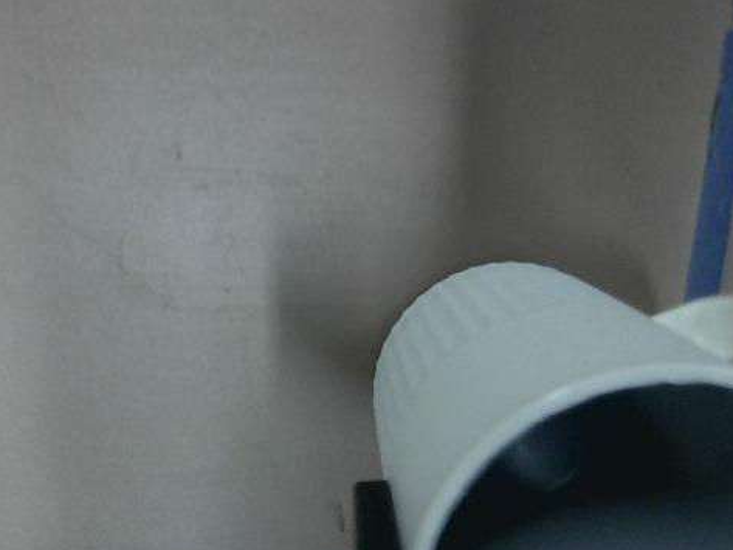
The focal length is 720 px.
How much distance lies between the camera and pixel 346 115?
0.671 ft

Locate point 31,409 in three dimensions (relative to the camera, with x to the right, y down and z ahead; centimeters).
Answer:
(-10.3, 4.2, 21.9)

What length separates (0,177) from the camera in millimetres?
204

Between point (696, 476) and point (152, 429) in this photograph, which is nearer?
point (696, 476)

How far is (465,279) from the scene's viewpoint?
20.9 centimetres

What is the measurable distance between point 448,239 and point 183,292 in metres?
0.081

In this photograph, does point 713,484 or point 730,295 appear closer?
point 713,484

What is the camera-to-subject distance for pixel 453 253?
214mm

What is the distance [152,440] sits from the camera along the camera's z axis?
22.2 centimetres

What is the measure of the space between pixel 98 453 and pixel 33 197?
0.081 metres

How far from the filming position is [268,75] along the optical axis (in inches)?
7.92

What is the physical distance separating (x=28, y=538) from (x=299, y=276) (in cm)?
12.3

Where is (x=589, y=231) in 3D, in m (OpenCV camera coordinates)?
(0.066, -0.013, 0.214)

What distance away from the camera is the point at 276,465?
226 mm

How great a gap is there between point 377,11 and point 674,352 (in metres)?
0.118

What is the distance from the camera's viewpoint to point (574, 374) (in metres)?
0.150

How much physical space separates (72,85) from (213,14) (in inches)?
1.76

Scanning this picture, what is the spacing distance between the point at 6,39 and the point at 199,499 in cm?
14.8

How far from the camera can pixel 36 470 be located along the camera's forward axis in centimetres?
22.3

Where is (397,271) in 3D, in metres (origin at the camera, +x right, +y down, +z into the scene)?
(0.009, -0.001, 0.215)

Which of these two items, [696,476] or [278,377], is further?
[278,377]
